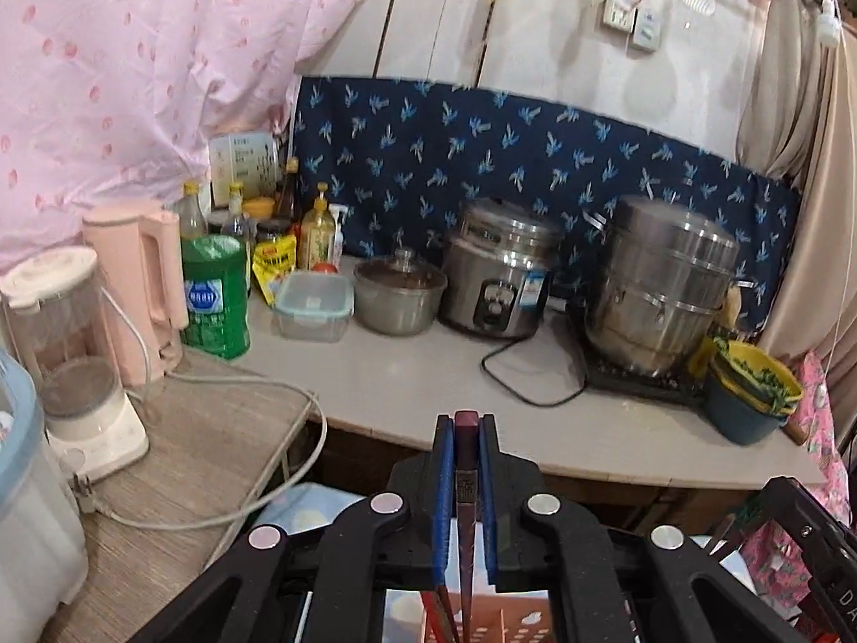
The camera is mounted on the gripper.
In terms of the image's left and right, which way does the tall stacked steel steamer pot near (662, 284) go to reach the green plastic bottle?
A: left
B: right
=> A
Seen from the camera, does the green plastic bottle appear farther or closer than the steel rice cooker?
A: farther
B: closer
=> B
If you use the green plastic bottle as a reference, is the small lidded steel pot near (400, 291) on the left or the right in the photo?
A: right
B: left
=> A
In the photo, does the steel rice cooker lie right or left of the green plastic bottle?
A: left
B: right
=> B
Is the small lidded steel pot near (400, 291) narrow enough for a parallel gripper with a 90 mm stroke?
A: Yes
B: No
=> B
